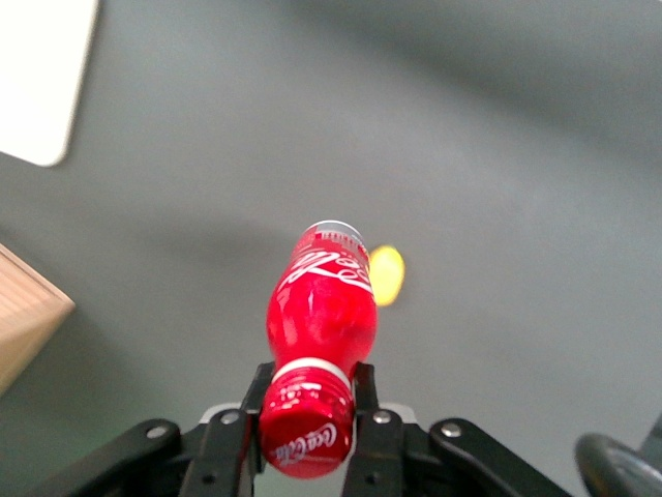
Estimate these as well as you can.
Input: What's the depth to point (593, 28)? Answer in millimetres. No need to be exact.
Output: 510 millimeters
Input: Locate the bottle with one point.
Output: (323, 307)
